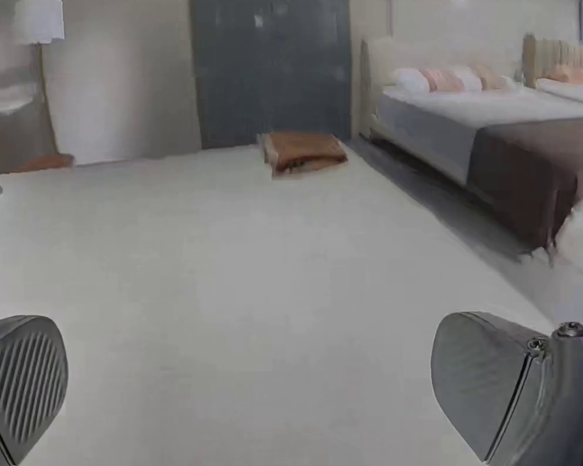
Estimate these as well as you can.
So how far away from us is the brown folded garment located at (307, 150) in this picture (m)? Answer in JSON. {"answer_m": 1.10}
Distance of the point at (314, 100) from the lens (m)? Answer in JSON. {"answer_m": 2.90}
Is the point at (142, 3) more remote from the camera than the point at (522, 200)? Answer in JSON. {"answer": true}
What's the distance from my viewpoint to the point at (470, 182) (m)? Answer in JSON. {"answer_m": 1.77}
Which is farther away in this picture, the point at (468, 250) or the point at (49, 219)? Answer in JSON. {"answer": "point at (49, 219)"}
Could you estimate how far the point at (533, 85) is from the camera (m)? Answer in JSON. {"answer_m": 3.20}
